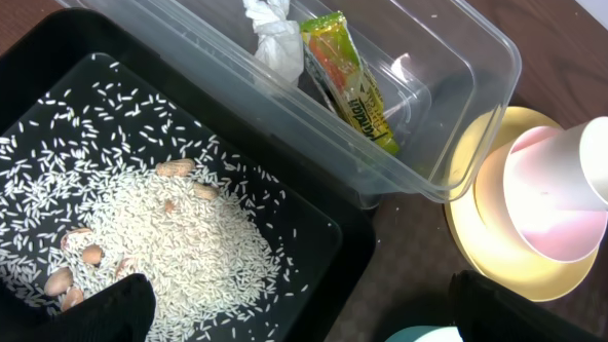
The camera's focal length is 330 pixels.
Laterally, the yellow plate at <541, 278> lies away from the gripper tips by 23.1 cm right.
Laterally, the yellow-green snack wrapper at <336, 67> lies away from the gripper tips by 3.1 cm right.
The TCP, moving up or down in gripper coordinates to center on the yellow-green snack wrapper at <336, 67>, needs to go 2.9 cm up.
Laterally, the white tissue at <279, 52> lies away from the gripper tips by 1.4 cm left.
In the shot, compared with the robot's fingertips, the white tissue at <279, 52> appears higher.
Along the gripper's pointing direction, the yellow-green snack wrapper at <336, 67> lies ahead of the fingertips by 21.8 cm.
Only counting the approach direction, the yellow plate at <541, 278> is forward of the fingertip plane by 16.8 cm.
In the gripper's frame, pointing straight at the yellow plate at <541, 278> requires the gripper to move down.
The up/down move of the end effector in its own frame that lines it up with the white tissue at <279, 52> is 4.2 cm up.
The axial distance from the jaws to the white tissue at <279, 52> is 19.8 cm.
